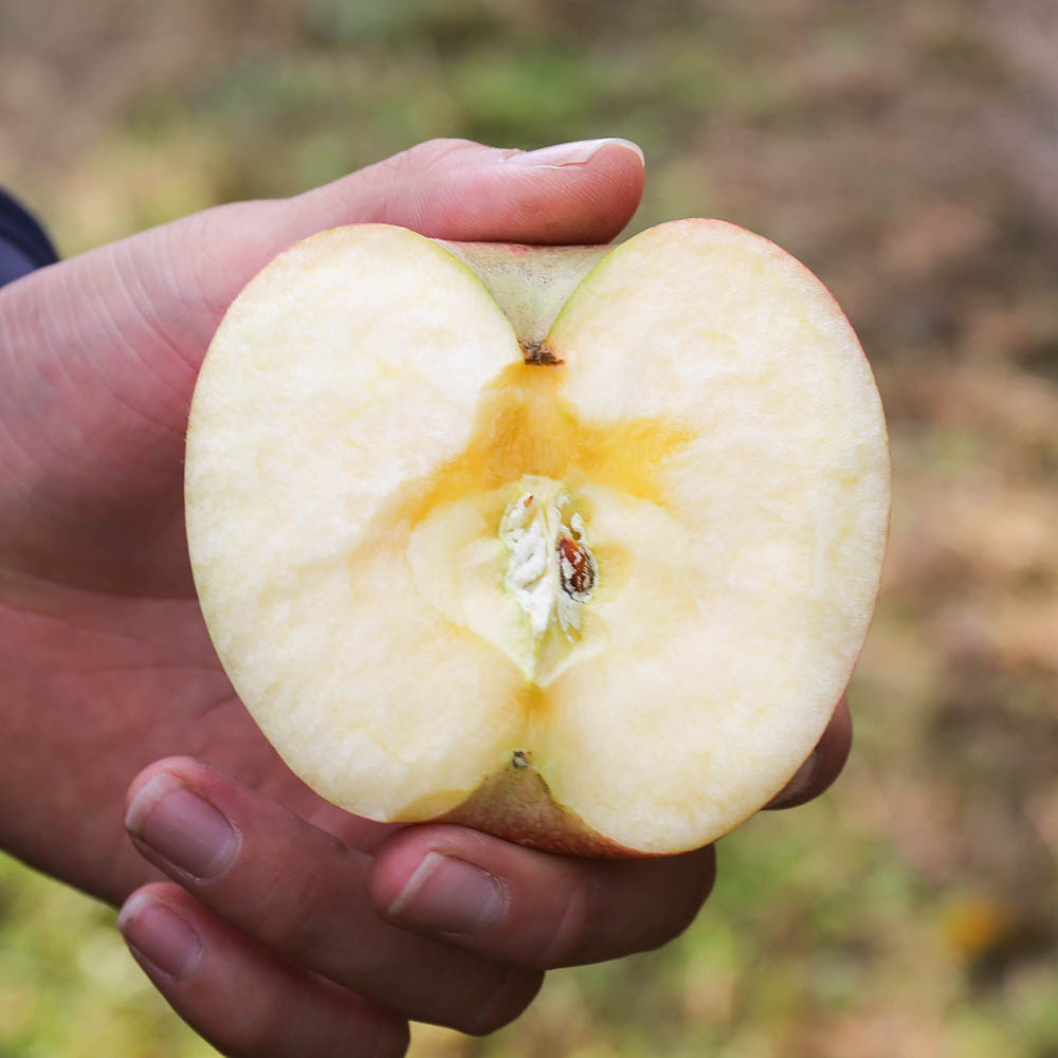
1. What is the distance between the apple half seen at column 541, row 527 and the brown seed seen at column 575, row 567, measured point to point, in cm?
0.6cm
2. Width across the apple half seen at column 541, row 527, please.
Options: 2.2cm | 4.3cm | 8.2cm | 15.7cm
8.2cm
3. Camera distance of the apple half seen at column 541, row 527?
Options: 21.3cm | 10.7cm | 42.4cm
21.3cm
4. Looking at this photo, what's the depth of the brown seed seen at column 575, row 567?
Options: 21.3cm | 11.9cm | 6.7cm | 38.1cm
21.3cm
